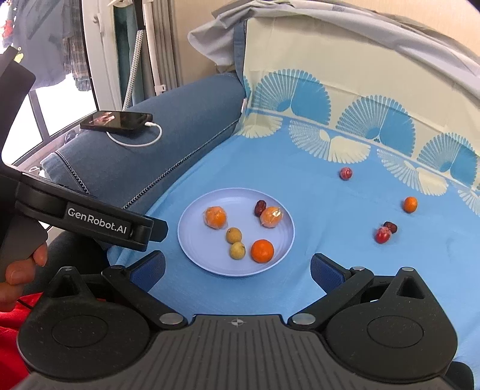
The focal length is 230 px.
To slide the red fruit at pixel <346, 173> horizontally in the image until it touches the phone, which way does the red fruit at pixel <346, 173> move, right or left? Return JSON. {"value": "left"}
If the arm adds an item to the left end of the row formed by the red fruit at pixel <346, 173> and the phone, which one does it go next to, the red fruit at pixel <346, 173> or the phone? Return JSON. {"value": "the phone"}
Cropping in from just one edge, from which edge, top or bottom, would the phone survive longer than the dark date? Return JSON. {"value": "bottom"}
